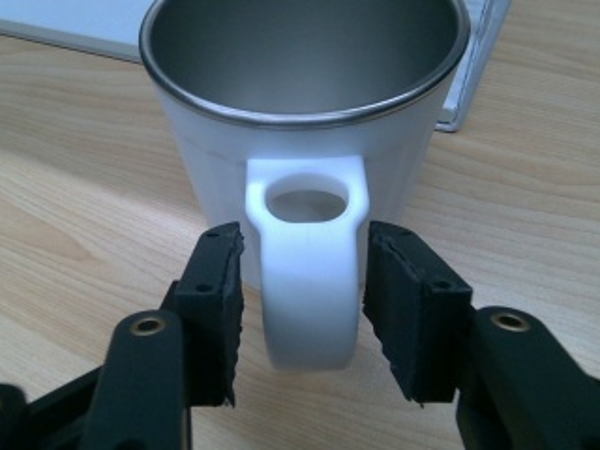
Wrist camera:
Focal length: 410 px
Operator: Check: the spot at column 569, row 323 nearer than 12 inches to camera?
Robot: Yep.
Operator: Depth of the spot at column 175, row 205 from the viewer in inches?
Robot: About 8.0 inches.
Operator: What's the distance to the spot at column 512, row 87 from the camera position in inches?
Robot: Roughly 9.8 inches from the viewpoint.
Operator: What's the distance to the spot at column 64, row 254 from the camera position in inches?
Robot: Around 7.3 inches.
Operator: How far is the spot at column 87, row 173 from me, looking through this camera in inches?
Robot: Maybe 8.5 inches.
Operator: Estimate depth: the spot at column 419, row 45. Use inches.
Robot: The spot at column 419, row 45 sits about 4.5 inches away.
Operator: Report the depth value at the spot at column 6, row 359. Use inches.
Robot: Around 6.2 inches.
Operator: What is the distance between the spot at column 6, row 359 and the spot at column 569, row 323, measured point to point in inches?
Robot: I'd say 9.0 inches.
